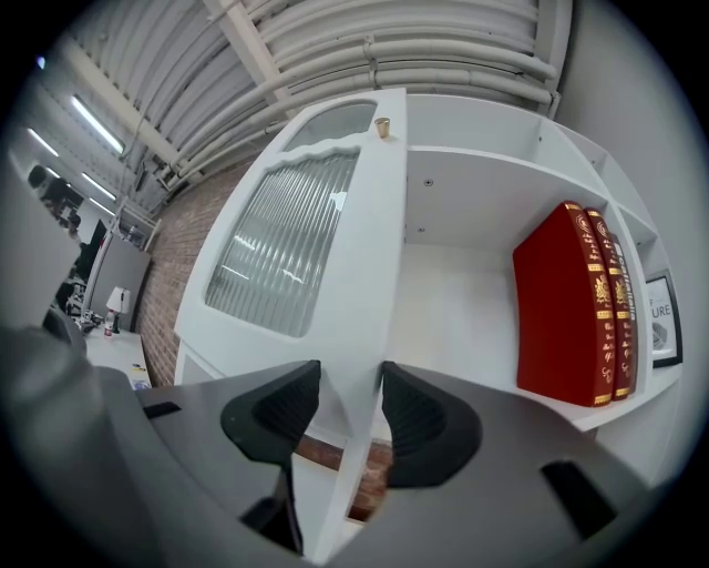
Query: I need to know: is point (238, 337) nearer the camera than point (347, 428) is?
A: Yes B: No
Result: B
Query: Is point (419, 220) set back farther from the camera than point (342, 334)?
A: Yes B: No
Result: A
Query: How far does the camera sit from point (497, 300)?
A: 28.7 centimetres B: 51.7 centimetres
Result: A
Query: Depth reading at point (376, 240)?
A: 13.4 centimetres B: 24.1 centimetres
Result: A
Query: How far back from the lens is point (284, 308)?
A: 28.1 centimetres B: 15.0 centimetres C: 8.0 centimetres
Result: B
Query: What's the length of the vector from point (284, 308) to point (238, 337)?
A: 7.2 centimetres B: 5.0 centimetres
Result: B
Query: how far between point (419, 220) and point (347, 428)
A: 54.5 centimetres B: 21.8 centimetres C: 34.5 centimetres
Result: C
